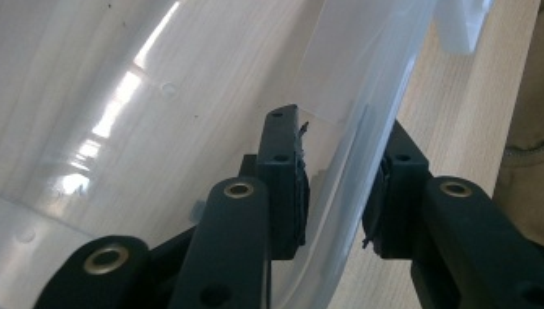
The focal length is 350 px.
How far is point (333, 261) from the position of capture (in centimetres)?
8.0

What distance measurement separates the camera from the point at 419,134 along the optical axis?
0.180m

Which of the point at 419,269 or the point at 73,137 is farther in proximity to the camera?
the point at 73,137

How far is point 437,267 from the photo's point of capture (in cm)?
7.4

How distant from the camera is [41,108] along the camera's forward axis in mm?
165

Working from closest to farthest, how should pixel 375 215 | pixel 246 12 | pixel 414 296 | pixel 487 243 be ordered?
1. pixel 487 243
2. pixel 375 215
3. pixel 414 296
4. pixel 246 12

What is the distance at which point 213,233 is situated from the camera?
6.6 centimetres

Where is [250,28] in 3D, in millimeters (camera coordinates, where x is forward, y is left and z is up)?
(182, 11, 65)

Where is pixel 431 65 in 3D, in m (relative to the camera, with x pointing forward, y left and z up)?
(0.188, -0.089, 0.049)

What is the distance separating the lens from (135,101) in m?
0.169

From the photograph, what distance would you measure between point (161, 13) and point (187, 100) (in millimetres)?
48

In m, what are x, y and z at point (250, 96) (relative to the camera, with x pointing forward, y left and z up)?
(0.175, 0.010, 0.029)

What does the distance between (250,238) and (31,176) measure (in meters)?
0.138

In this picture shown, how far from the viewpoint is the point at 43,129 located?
164mm

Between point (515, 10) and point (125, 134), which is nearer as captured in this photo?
point (125, 134)

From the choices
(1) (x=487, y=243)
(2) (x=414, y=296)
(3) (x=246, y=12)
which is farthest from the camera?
(3) (x=246, y=12)

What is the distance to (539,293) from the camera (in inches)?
1.92

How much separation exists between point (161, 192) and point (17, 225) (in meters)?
0.058

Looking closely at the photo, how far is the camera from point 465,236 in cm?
6.0

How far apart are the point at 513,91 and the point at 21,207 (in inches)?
9.95

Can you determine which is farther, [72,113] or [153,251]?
[72,113]

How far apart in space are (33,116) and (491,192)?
0.226 m

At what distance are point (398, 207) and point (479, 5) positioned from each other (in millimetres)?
102
